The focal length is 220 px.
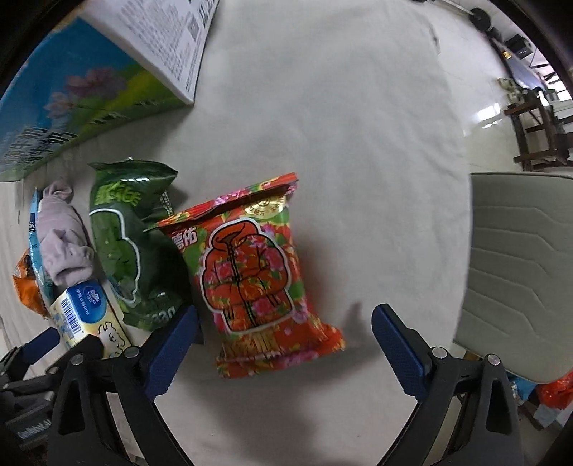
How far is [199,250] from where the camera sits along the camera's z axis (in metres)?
0.131

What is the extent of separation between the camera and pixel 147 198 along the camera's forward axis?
0.122m

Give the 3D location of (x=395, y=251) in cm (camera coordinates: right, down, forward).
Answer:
(8.7, 0.6, 15.8)

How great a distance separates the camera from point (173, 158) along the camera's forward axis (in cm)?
15.2

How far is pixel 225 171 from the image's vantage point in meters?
0.154

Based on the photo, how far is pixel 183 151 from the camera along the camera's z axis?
15.2cm

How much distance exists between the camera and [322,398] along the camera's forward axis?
0.595 ft

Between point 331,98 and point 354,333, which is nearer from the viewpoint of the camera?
point 331,98

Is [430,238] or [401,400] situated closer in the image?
[430,238]

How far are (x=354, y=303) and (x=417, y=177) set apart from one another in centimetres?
11.4

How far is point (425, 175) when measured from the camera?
150mm

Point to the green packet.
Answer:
(132,243)

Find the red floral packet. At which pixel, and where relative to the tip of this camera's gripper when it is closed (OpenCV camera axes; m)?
[250, 275], offset (-0.022, -0.017, 0.004)

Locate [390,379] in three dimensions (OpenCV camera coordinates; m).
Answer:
(0.109, 0.142, 0.178)

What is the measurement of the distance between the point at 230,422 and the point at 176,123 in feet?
1.028

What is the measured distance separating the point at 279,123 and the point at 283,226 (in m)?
0.080

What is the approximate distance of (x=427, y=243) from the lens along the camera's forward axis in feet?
0.515

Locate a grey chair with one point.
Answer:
[519, 272]

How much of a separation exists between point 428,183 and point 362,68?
11.4cm
